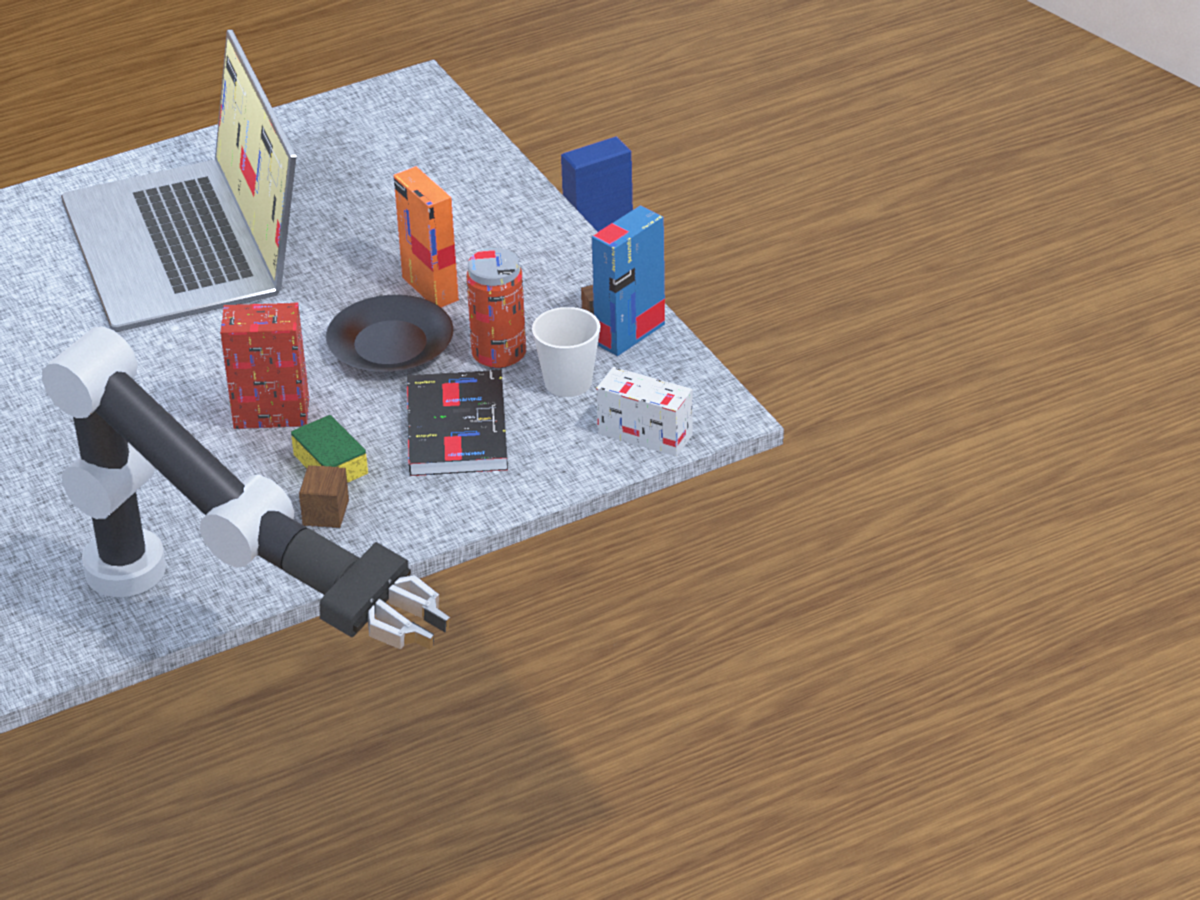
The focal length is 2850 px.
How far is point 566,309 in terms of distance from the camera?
146.03 inches

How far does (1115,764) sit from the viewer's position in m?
4.466

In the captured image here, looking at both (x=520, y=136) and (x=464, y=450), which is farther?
(x=520, y=136)

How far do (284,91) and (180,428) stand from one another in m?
2.894

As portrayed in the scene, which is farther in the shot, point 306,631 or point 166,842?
point 306,631

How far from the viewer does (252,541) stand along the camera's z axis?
322.9 cm

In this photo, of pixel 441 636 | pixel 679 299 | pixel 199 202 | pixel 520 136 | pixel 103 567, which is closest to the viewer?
pixel 103 567

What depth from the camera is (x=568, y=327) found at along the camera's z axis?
146.57 inches

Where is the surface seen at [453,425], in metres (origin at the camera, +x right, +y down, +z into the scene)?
(-0.187, -0.031, 3.639)

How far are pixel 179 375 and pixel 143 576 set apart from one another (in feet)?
1.407

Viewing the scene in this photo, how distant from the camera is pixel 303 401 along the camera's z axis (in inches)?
143.75

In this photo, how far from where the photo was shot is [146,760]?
452.8 cm

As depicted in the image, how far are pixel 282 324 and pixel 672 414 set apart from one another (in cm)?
50.4

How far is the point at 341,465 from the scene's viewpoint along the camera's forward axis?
3.564 meters

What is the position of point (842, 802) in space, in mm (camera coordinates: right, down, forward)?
(376, 547, 4418)

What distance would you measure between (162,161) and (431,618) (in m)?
1.230

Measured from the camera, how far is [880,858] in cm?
432.6
